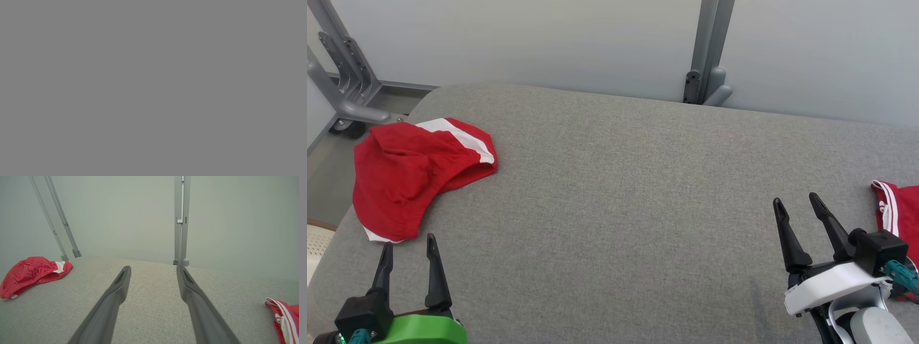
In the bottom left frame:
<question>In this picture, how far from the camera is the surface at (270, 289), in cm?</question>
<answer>That's 29.8 cm.</answer>
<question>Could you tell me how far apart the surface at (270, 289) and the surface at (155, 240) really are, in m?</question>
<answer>~0.587 m</answer>
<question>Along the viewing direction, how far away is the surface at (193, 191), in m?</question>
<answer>I'd estimate 0.569 m.</answer>
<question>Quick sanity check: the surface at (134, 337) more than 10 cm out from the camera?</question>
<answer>Yes</answer>
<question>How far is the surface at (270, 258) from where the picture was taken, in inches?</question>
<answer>About 22.0 in from the camera.</answer>
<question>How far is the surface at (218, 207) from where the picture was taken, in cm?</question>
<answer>55.9 cm or so.</answer>
